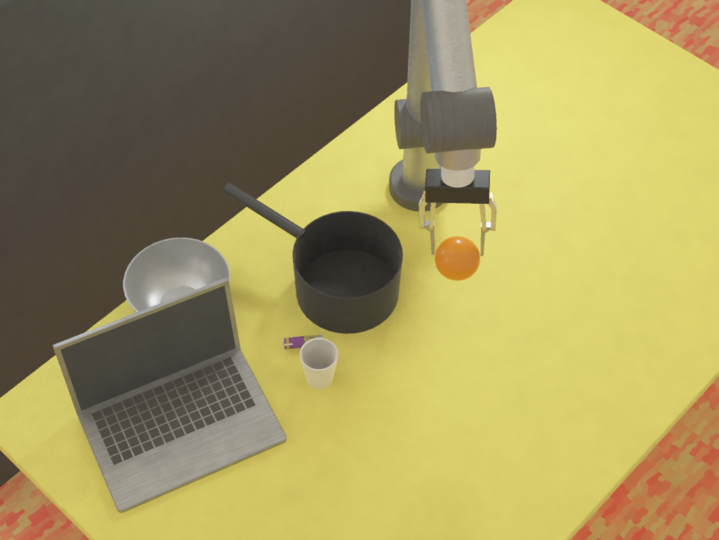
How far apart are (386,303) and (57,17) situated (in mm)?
772

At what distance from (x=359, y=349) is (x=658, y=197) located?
697 millimetres

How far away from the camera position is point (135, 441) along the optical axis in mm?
2182

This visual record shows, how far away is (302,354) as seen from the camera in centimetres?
222.0

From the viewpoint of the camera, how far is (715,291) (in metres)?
2.395

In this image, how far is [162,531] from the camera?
2.098m

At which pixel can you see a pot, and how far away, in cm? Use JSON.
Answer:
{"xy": [340, 266], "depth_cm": 241.8}

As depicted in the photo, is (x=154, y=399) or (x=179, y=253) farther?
(x=179, y=253)

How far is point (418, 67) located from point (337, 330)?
49.5cm

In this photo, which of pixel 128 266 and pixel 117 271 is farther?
pixel 117 271

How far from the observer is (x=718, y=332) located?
234.0 cm

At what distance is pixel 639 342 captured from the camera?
2326 mm

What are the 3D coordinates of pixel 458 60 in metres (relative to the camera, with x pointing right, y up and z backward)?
(0.150, 0.316, -1.923)

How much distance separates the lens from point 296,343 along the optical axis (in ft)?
7.534

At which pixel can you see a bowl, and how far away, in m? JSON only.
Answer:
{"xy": [172, 271], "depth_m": 2.389}

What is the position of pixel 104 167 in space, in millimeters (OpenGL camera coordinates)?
(-519, 208, -2585)

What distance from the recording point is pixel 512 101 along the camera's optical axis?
2.682 meters

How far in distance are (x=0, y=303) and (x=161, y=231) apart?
17.25 inches

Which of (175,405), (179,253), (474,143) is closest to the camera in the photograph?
(474,143)
